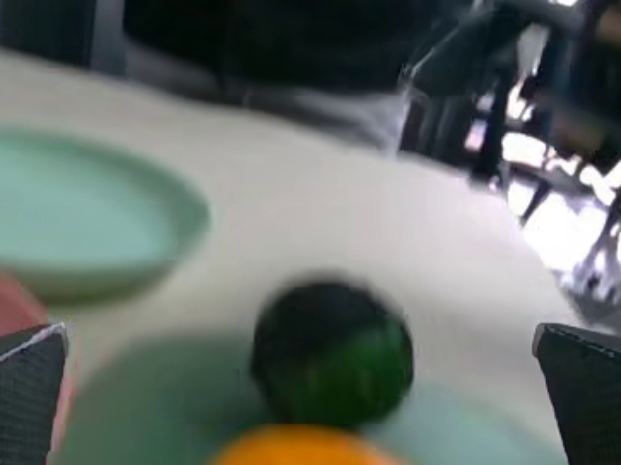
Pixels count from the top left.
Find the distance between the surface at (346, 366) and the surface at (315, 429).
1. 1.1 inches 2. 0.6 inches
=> 1
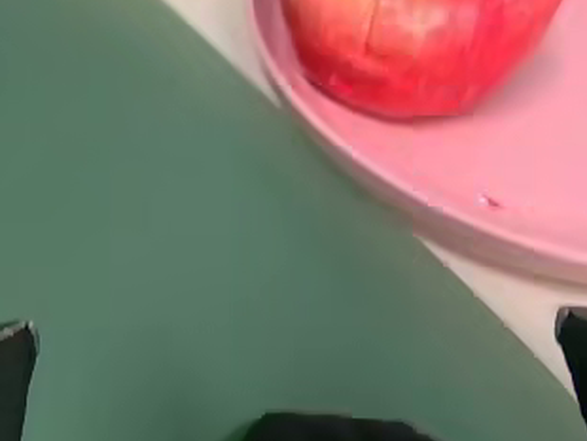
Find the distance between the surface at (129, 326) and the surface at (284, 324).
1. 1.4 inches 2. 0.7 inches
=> 1
